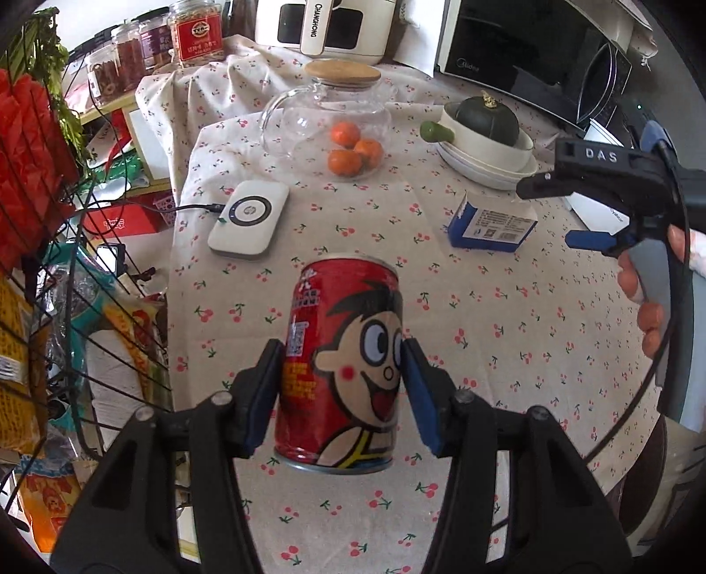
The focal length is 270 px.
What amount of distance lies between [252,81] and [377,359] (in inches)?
16.72

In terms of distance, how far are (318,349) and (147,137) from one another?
0.520 meters

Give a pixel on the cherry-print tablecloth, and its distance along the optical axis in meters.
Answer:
(508, 336), 0.214 meters

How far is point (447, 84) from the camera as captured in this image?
1.127 ft

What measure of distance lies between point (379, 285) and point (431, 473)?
15.1 centimetres

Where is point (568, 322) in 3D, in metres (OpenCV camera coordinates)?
(0.259, 0.052, 0.226)

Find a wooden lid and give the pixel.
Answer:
[343, 71]

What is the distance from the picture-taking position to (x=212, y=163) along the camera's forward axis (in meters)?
0.298

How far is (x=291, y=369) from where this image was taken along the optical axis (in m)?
0.097

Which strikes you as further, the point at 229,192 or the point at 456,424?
the point at 229,192

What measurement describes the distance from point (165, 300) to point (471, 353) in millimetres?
315

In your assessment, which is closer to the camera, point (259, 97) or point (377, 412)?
point (377, 412)

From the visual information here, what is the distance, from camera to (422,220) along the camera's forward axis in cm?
27.9

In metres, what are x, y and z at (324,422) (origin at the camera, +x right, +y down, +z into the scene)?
(-0.006, 0.049, 0.082)

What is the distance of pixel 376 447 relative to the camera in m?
0.081

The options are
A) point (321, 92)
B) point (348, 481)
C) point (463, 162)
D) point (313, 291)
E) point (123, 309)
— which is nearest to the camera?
point (313, 291)

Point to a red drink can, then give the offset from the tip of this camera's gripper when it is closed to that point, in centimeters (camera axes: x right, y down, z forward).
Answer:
(342, 362), offset (0.1, -0.5, -4.0)

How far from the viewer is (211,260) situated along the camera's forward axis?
0.225 meters

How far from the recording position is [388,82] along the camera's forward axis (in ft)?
1.118

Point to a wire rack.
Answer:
(66, 309)

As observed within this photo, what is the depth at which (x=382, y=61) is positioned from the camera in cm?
37.9
